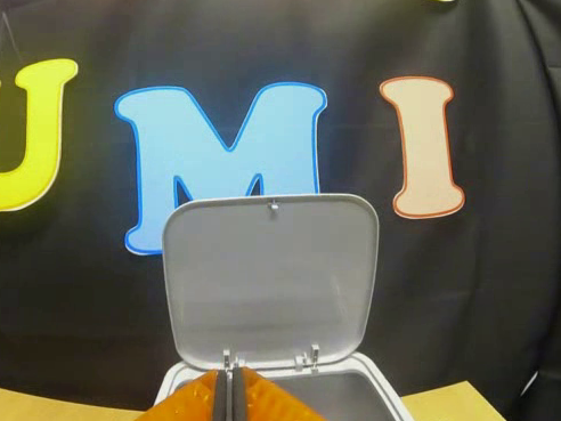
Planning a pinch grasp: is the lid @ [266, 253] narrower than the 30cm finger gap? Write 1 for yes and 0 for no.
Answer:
1
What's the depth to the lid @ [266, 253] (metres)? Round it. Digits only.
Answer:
0.30
